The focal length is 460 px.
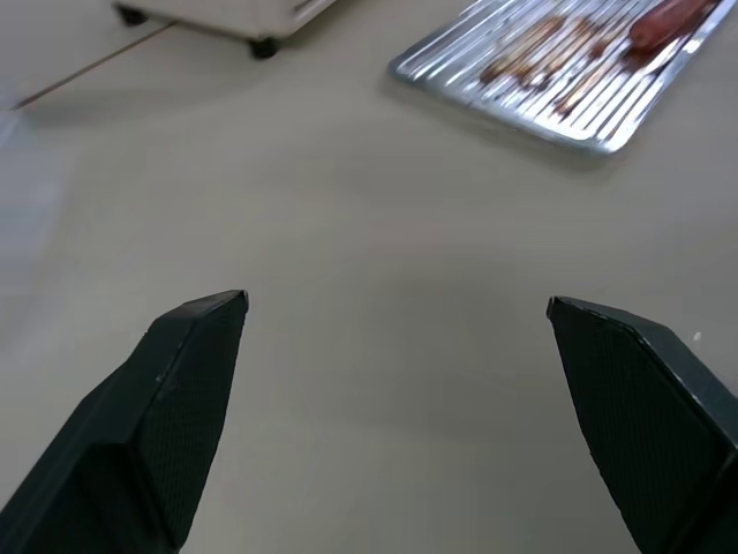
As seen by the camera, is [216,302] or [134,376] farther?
[216,302]

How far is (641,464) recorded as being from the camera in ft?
0.225

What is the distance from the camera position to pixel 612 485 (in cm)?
7.5

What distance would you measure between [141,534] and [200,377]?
0.023m

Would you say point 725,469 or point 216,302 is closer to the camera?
point 725,469

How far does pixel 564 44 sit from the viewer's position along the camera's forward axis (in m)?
0.293

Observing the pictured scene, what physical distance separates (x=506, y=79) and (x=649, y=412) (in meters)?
0.257

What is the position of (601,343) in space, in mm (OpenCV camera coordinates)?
(41, 12, 80)

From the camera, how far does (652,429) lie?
0.067 m

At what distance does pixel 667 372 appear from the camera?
0.213ft

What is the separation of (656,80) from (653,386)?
267mm

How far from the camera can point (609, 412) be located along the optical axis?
75 millimetres

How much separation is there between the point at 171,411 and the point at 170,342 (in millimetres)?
10

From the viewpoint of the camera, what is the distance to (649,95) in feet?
0.834

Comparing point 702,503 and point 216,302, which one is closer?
point 702,503

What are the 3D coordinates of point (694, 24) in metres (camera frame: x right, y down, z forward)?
(0.208, -0.162, 0.287)

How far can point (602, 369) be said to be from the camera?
0.256ft

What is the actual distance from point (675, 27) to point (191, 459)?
14.17 inches

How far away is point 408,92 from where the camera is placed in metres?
0.279

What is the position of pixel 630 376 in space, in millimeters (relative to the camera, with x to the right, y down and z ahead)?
(41, 15, 70)

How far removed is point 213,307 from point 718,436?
7.8 centimetres
